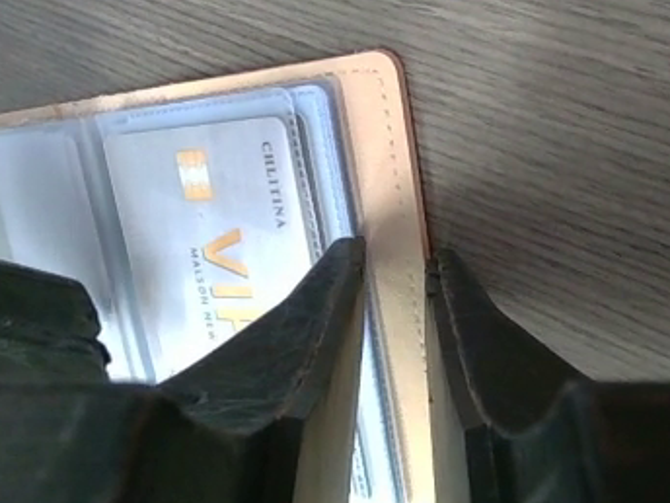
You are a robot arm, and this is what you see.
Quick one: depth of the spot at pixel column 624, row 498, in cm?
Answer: 3.2 centimetres
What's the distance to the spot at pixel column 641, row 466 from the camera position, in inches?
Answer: 1.3 inches
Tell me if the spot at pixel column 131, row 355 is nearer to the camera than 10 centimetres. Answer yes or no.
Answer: no
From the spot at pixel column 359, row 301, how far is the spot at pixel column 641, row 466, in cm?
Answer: 11.2 centimetres
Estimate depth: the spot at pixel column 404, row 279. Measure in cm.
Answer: 15.2 centimetres
